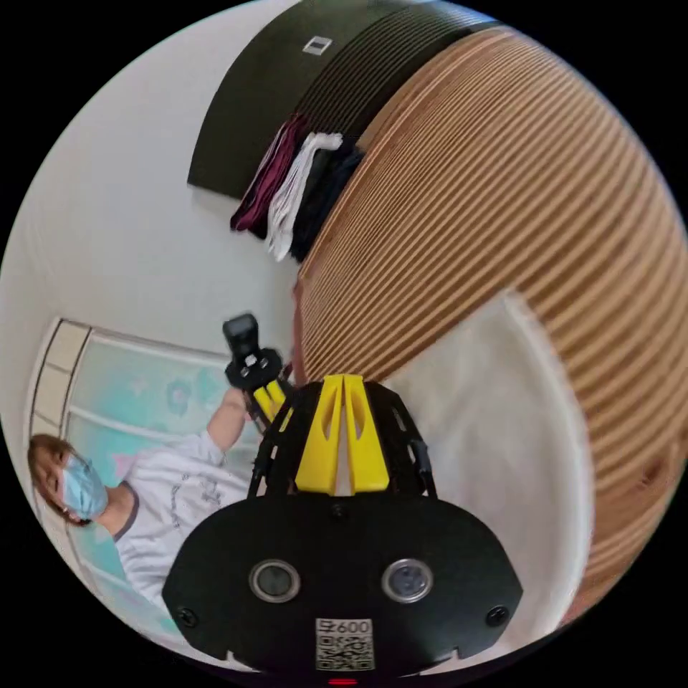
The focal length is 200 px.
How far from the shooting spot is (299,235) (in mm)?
830

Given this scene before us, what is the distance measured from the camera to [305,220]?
30.99 inches

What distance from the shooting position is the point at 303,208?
0.738 meters

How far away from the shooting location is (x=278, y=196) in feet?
2.164
